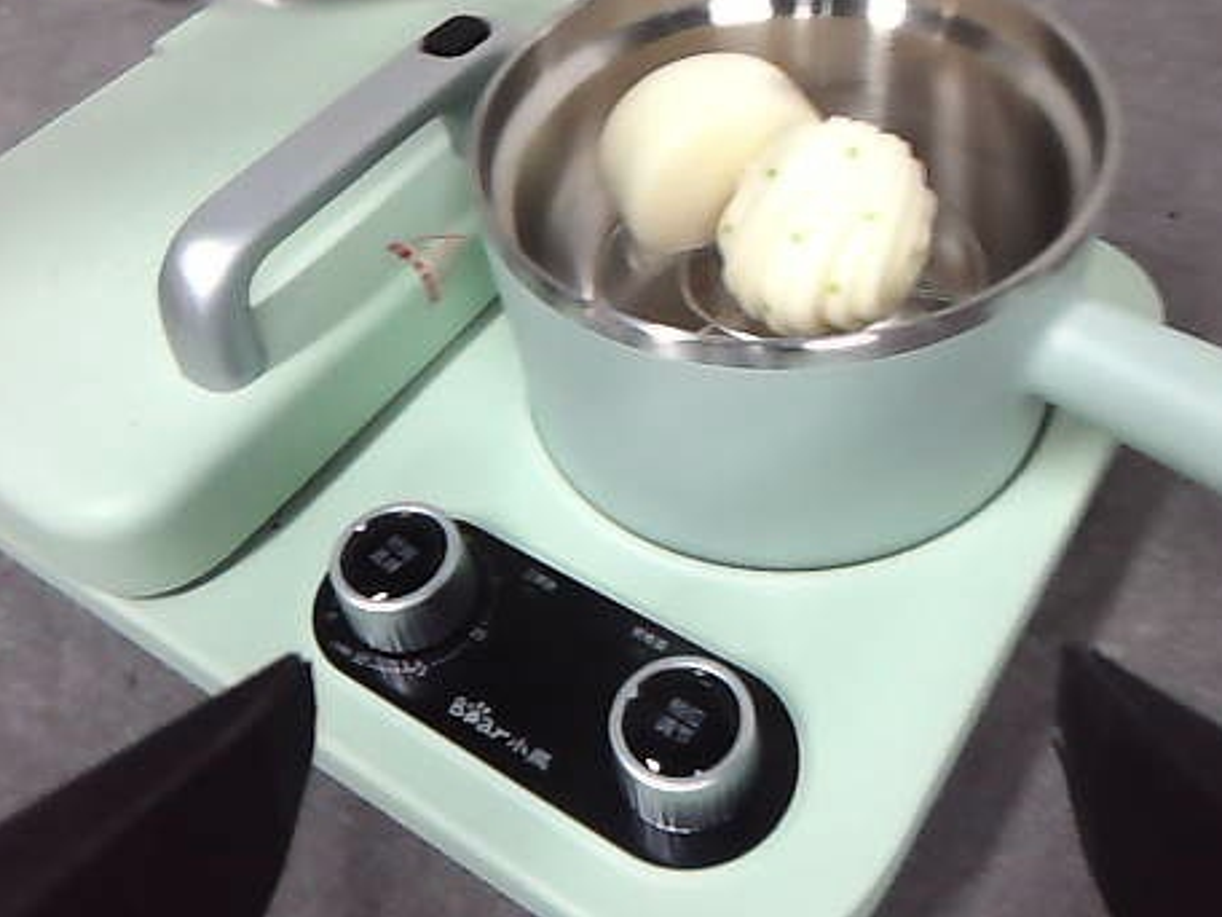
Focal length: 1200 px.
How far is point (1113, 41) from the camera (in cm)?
55.5
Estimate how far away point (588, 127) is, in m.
0.34
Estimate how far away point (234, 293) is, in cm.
30.8
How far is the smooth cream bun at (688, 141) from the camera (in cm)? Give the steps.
True size ≈ 6.0 cm
Edge pixels: (619, 220), (762, 60)
Size in pixels = √((762 − 619)² + (220 − 60)²) = 215 px
Distance = focal length × true size ÷ size in pixels = 1200 × 6.0 ÷ 215 = 33.5 cm
